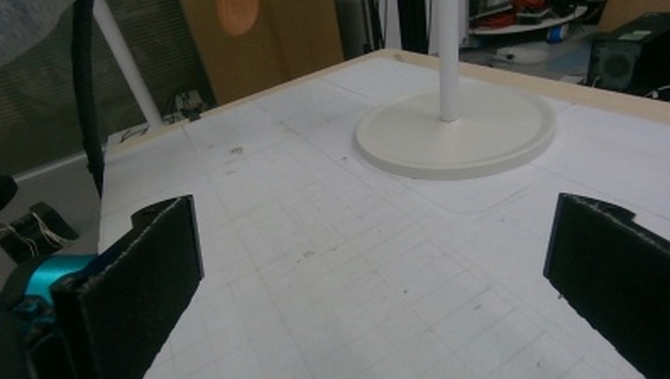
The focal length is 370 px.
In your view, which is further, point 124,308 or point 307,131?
point 307,131

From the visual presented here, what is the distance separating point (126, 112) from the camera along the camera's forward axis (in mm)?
2544

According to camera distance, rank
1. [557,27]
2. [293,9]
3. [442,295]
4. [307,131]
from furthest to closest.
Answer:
[557,27], [293,9], [307,131], [442,295]

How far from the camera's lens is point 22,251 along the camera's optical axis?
63.19 inches

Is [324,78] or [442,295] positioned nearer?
[442,295]

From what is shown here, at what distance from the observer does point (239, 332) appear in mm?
235

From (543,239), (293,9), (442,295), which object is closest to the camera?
(442,295)

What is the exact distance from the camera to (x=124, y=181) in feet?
1.52

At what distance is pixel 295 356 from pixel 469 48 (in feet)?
10.63

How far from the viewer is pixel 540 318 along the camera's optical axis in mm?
202

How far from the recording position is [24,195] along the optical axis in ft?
7.77

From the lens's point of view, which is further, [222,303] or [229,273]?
[229,273]

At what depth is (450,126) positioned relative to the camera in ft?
1.27

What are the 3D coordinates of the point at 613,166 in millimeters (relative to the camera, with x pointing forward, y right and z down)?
(299, 227, -19)

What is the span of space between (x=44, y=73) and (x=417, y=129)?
291.0 centimetres

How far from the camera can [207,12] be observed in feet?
5.85

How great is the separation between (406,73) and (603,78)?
4.348 ft

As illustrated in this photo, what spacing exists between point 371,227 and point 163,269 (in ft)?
0.75

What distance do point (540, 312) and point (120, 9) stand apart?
9.323 ft

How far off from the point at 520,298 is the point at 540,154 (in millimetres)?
170

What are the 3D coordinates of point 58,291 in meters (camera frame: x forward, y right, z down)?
(0.053, -0.041, 0.015)

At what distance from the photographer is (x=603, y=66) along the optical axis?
145.7 cm

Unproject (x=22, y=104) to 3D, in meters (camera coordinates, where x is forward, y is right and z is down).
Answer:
(2.397, -2.054, -0.562)
